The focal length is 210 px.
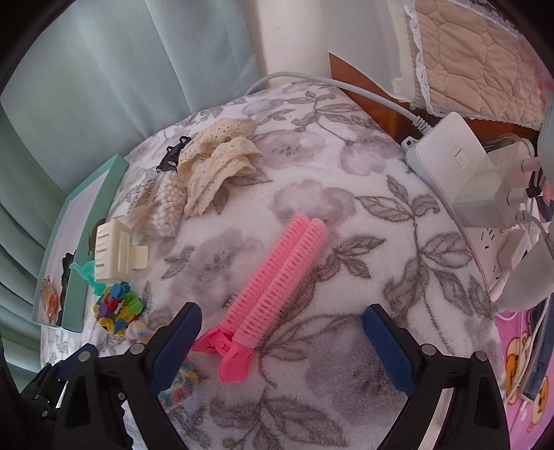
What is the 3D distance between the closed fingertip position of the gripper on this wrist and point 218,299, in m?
0.044

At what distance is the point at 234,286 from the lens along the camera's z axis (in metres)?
0.139

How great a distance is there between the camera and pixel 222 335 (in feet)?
0.347

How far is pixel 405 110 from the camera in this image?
0.143 metres

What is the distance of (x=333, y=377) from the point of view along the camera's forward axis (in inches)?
3.88

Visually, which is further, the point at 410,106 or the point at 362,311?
the point at 410,106

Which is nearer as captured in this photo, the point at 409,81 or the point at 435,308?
the point at 435,308

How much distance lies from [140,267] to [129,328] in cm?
7.4

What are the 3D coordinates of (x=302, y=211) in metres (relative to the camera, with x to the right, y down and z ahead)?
(0.015, -0.024, 0.154)

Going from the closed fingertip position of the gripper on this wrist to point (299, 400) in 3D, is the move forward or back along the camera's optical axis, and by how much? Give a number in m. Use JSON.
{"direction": "back", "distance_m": 0.033}

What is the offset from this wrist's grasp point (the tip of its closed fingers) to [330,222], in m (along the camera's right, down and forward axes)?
(0.033, -0.051, 0.015)

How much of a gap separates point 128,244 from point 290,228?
14.7 centimetres

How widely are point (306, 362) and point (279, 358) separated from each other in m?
0.016

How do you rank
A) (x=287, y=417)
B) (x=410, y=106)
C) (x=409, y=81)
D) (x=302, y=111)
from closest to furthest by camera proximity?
1. (x=287, y=417)
2. (x=409, y=81)
3. (x=410, y=106)
4. (x=302, y=111)

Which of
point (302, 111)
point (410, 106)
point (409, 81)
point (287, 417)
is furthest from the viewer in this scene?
point (302, 111)

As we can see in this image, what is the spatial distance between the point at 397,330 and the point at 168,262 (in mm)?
171

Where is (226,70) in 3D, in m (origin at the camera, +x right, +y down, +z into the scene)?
(-0.083, -0.268, 0.239)

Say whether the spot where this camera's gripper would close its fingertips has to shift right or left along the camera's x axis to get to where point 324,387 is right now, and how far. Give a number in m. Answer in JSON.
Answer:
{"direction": "right", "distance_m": 0.023}

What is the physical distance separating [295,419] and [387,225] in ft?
0.450

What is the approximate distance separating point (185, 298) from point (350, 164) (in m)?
0.171

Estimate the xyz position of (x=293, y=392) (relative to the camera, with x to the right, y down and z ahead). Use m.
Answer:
(0.007, 0.084, 0.099)

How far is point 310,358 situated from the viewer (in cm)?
10.7

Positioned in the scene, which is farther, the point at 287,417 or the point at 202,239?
the point at 202,239

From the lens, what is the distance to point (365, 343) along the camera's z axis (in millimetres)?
104

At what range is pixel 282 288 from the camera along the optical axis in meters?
0.112

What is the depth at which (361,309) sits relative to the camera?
0.372ft

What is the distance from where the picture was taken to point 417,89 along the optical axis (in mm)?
123
